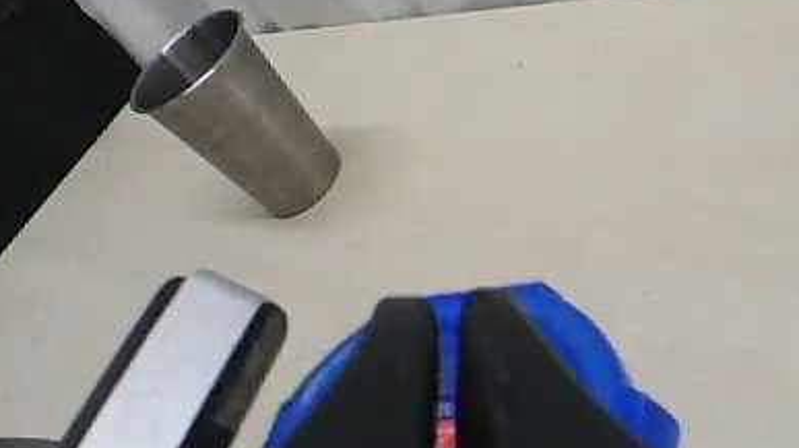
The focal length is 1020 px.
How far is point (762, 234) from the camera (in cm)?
45.0
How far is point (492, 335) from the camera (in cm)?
10.2
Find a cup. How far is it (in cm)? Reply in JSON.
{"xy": [211, 87], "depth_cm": 61.3}
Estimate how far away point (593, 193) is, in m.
0.53
